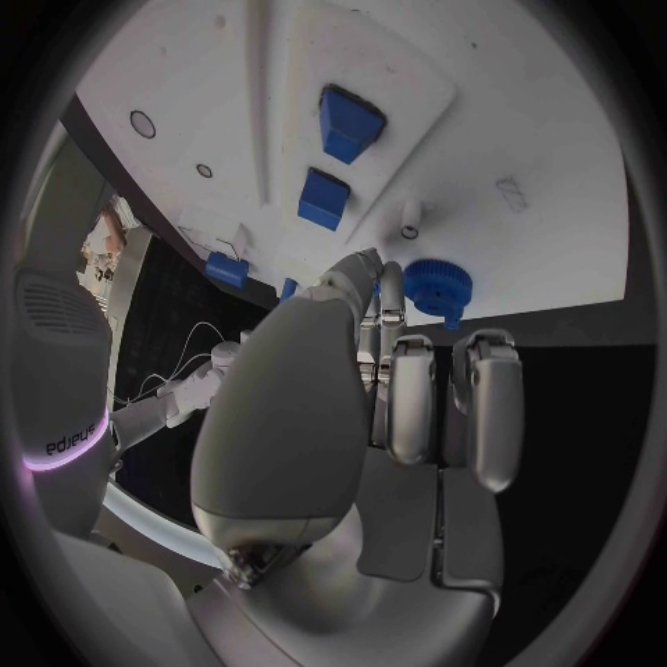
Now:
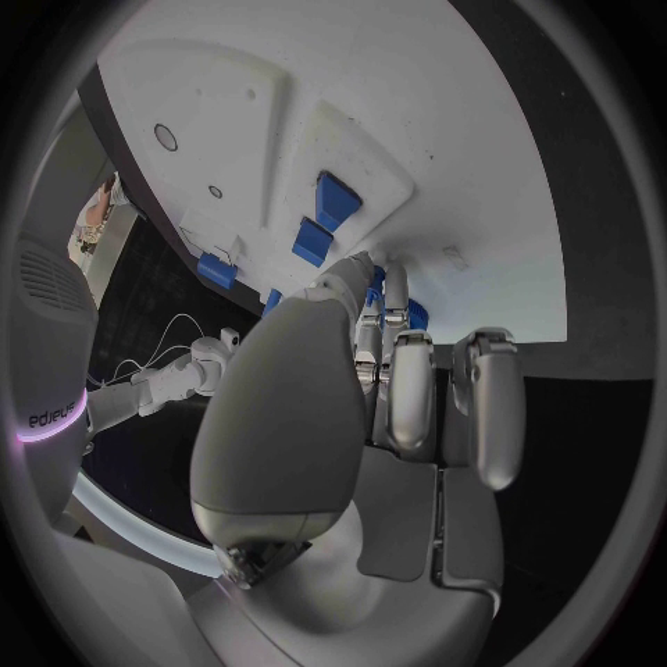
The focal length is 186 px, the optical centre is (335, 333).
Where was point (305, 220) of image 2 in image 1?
[311, 171]
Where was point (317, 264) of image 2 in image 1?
[332, 226]
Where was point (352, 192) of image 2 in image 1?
[370, 107]
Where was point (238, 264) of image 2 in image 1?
[247, 259]
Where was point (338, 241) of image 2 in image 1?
[356, 192]
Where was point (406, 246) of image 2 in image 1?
[447, 187]
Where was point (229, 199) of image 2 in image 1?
[221, 176]
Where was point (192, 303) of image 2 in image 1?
[213, 311]
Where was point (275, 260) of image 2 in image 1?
[285, 243]
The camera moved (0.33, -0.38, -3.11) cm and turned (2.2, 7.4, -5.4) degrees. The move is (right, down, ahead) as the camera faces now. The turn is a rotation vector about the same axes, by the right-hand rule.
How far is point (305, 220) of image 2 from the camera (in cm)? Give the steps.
In image 1: (311, 171)
Lens distortion: too large to triangulate
Depth: about 10.7 cm
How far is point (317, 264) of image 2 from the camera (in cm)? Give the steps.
In image 1: (332, 226)
Lens distortion: too large to triangulate
Depth: about 11.8 cm
